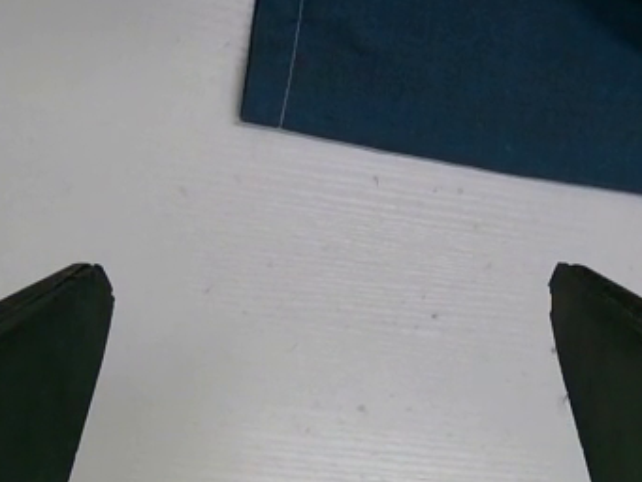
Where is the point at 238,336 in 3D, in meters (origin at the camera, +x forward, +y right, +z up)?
(0.342, -0.037, -0.043)

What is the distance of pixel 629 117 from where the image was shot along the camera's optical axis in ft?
1.223

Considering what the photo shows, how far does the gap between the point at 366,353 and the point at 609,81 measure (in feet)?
0.609

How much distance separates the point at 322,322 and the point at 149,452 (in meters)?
0.097

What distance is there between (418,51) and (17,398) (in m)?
0.273

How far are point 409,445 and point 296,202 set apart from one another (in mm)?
133

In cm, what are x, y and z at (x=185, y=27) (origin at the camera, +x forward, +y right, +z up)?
(32.2, -5.9, 9.4)

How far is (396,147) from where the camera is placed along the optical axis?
34.7 cm

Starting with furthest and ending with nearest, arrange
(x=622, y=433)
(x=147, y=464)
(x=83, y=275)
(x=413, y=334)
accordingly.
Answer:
1. (x=413, y=334)
2. (x=147, y=464)
3. (x=83, y=275)
4. (x=622, y=433)

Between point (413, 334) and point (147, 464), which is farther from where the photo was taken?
point (413, 334)

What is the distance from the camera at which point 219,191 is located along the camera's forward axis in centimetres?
33.3

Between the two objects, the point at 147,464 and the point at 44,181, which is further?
the point at 147,464

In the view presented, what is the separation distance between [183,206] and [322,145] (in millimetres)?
69

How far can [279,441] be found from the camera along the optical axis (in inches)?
13.86

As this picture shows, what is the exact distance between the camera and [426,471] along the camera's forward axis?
0.370 m

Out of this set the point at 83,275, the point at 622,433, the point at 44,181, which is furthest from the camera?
the point at 44,181

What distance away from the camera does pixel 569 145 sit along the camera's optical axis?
1.204 ft

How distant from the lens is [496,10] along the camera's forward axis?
35.1cm

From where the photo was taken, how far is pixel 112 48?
0.317m

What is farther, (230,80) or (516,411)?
(516,411)

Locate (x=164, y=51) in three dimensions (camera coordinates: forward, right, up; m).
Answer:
(0.321, -0.068, 0.083)

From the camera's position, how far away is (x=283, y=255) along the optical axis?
343 mm
